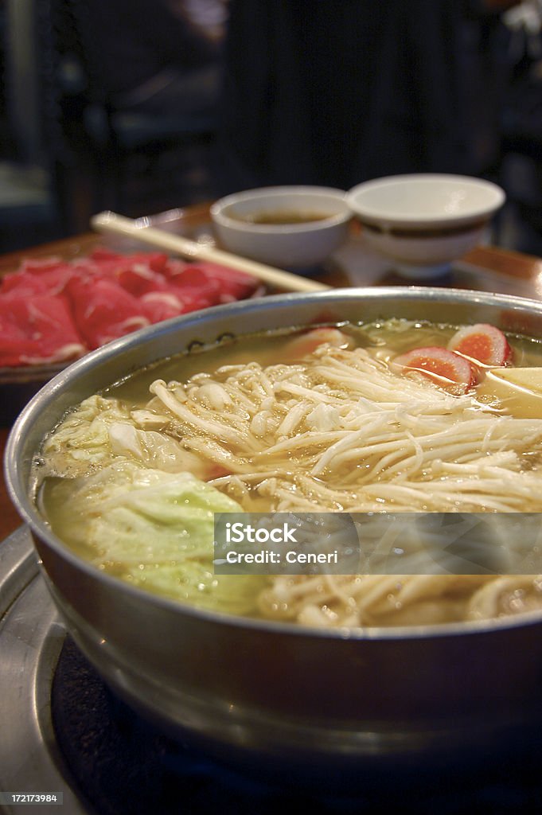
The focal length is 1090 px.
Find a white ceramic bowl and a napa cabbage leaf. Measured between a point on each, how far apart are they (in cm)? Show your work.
White ceramic bowl: at (425, 217), depth ≈ 75.6 cm
Napa cabbage leaf: at (150, 532), depth ≈ 47.0 cm
Difference across the image ≈ 24.4 cm
Depth difference = 75.6 − 47.0 = 28.6 cm
Straight-line distance = √(difference across the image² + depth difference²) = √(24.4² + 28.6²) = 37.6 cm
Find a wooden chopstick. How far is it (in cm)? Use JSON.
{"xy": [201, 251], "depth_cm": 78.3}
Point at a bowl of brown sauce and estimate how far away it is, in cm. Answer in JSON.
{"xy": [283, 224], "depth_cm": 85.7}
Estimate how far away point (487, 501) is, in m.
0.480
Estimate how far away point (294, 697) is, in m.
0.421
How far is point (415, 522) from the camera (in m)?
0.476
